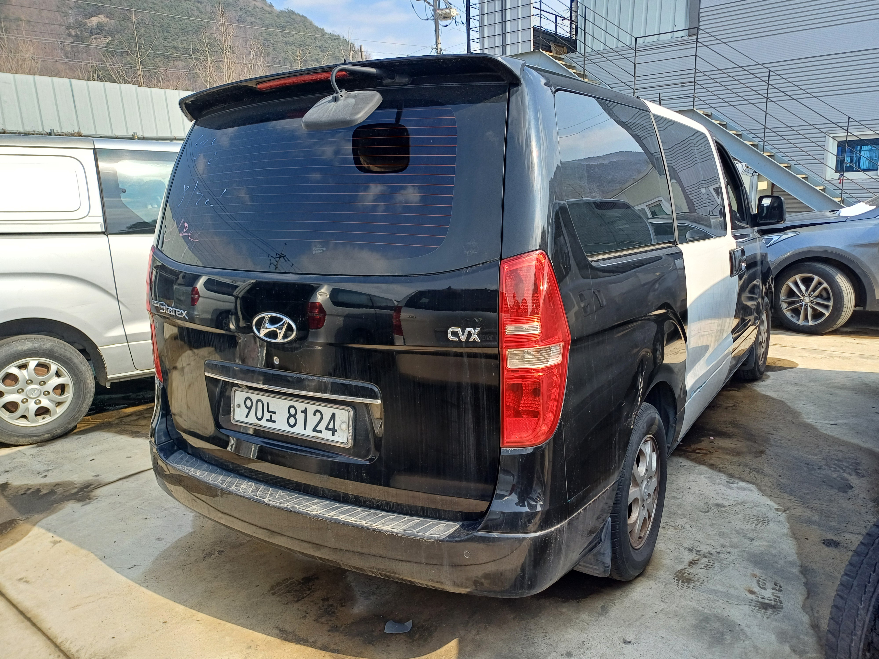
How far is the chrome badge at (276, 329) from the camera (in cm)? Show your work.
Edges: (252, 327), (295, 327)
Real span ≈ 13.9 cm
Span in pixels = 295 − 252 = 43 px
Focal length ≈ 630 px
Distance from the camera = focal length × real span ÷ span in pixels = 630 × 13.9 ÷ 43 = 203.7 cm
